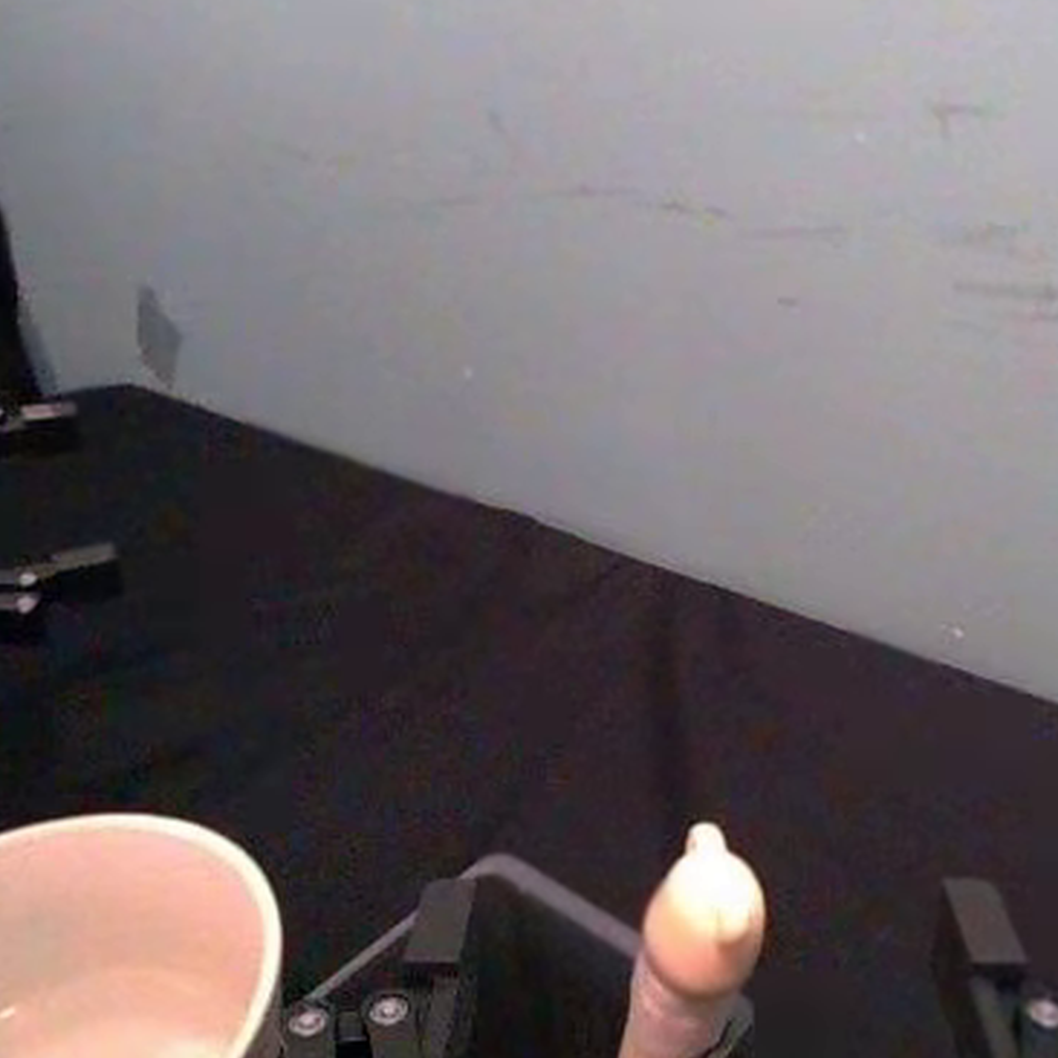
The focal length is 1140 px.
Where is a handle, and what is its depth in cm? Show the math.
Location: (692, 972)
Opposite edges: (633, 984), (732, 1005)
Size in pixels = √((732 - 633)² + (1005 - 984)²) = 101 px
True size ≈ 1.5 cm
Distance = focal length · true size / size in pixels = 1140 · 1.5 / 101 = 16.9 cm
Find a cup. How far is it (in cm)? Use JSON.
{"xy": [1, 1047], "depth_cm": 30.8}
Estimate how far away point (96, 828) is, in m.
0.31
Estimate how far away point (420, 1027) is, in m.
0.13
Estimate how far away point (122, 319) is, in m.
0.83
